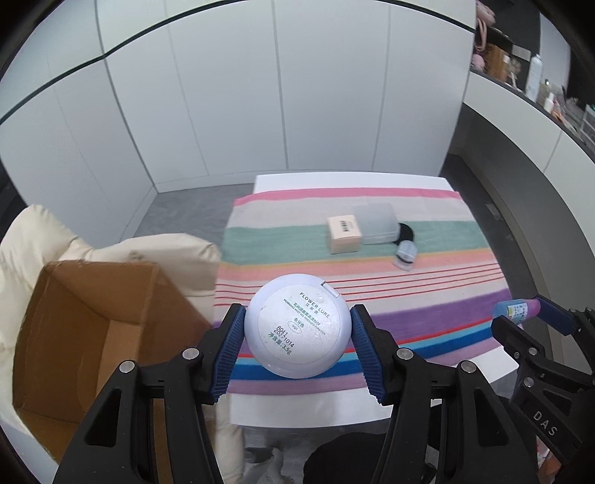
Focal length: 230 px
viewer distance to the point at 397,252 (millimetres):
403
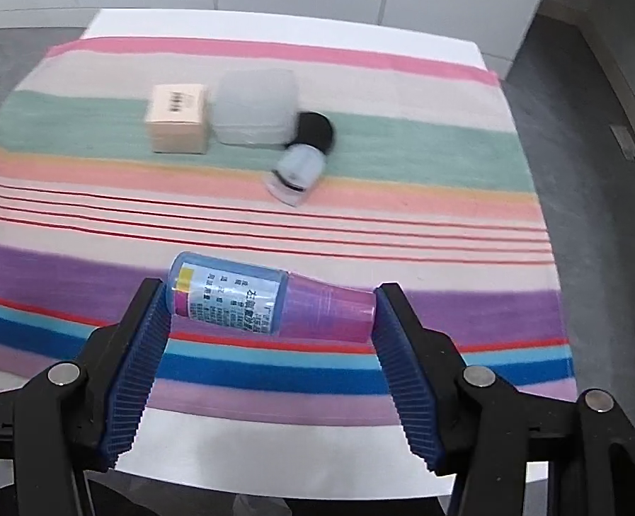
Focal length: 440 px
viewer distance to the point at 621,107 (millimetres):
1321
